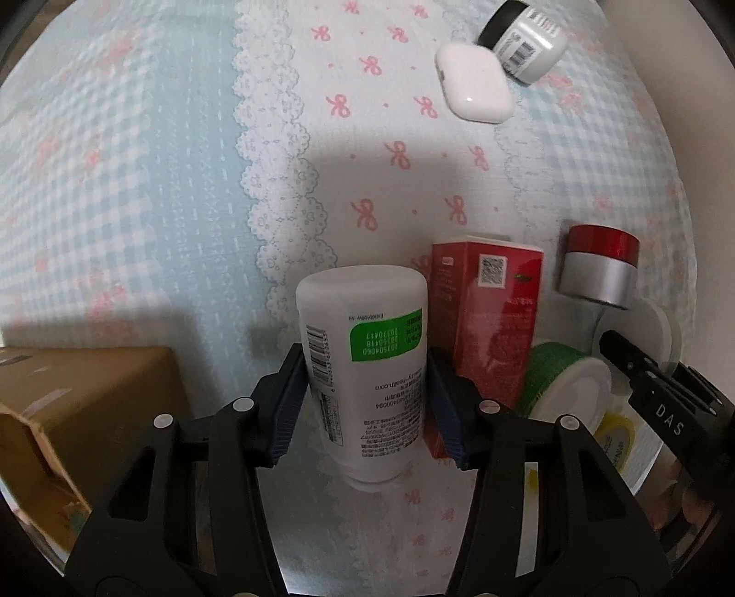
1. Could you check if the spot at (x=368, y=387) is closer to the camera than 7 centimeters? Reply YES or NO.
NO.
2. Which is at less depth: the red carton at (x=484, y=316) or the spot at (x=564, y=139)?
The red carton at (x=484, y=316).
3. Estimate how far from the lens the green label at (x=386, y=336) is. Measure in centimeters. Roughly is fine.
Roughly 9 centimeters.
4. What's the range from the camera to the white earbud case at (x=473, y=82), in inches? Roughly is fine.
Roughly 5 inches.
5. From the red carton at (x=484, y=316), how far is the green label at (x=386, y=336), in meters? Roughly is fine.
Roughly 0.04 meters.
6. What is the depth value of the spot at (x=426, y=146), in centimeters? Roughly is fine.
Roughly 13 centimeters.
